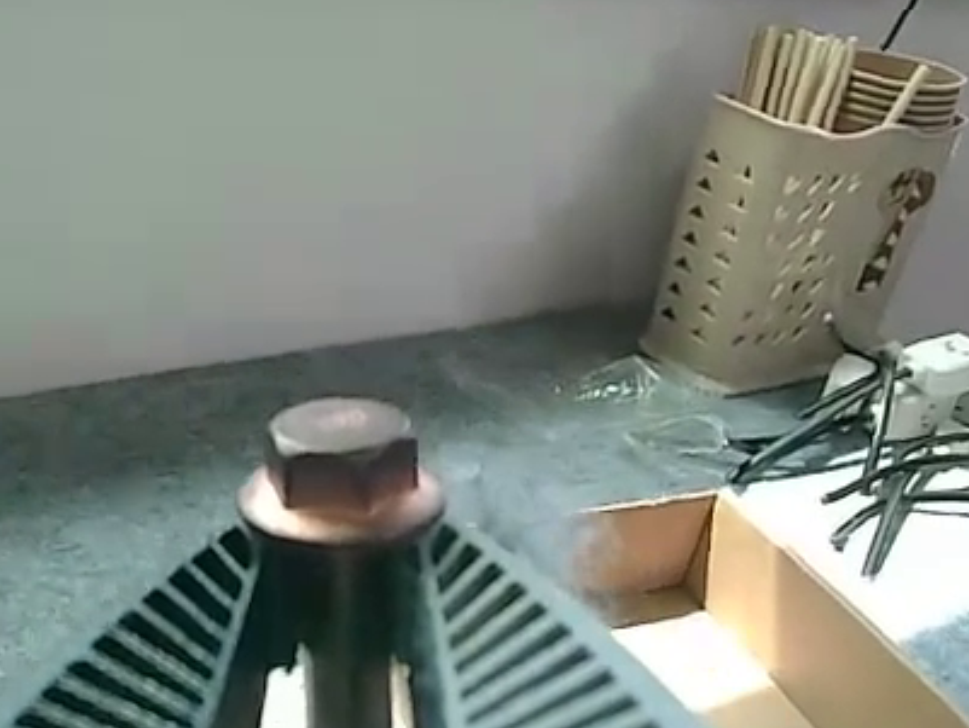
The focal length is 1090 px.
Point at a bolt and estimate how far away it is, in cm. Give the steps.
Location: (339, 453)
Edges: (267, 455), (416, 455)
Span in pixels = 416 - 267 = 149 px
True span ≈ 1.5 cm
Distance from the camera = focal length × true span / span in pixels = 1090 × 1.5 / 149 = 11.0 cm
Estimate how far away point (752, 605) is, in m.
0.420
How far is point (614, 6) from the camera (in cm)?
58.9
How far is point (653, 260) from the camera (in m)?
0.707
